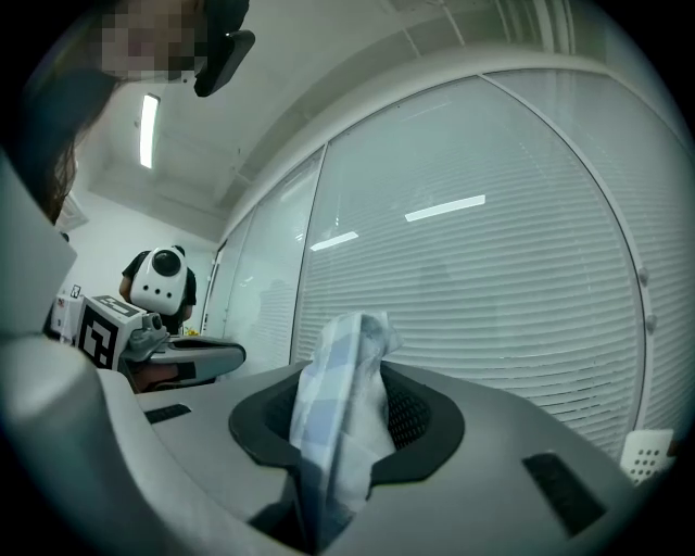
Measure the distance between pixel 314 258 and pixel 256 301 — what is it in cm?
52.1

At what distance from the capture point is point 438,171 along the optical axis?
0.430 meters

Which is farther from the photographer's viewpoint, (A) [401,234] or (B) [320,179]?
(B) [320,179]

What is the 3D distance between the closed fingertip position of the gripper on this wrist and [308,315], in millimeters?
514

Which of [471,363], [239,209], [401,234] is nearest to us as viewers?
[471,363]

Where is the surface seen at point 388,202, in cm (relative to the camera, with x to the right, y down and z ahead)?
(13.5, -25.0, 51.6)

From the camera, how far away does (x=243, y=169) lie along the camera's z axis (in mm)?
2148

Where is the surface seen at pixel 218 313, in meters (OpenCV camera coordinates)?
(-1.365, 0.388, 1.449)

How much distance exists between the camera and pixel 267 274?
901 mm

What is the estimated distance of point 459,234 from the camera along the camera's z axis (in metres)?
0.355

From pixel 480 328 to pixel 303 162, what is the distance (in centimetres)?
147.0

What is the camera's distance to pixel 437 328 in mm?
335

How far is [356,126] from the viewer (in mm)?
837

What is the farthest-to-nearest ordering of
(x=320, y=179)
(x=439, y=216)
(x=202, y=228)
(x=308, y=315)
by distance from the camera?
(x=202, y=228)
(x=320, y=179)
(x=308, y=315)
(x=439, y=216)

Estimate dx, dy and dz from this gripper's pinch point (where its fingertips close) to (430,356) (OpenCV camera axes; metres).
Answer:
(0.192, 0.127, 0.218)

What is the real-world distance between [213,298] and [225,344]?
7.599 ft

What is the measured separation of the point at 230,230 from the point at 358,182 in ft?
7.800

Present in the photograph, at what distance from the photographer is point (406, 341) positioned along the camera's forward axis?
366mm

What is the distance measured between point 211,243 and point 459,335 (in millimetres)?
3725

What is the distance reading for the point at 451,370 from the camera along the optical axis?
0.288 metres

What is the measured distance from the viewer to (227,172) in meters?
2.069

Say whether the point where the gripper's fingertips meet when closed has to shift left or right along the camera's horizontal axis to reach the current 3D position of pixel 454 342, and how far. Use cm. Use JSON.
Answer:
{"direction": "right", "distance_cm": 23.6}

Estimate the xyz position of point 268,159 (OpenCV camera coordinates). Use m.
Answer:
(-1.210, -1.795, 2.044)

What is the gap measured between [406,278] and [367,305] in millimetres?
133

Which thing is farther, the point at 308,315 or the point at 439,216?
the point at 308,315

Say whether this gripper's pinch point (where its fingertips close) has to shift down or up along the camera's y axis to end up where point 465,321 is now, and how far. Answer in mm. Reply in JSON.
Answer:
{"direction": "down", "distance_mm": 45}
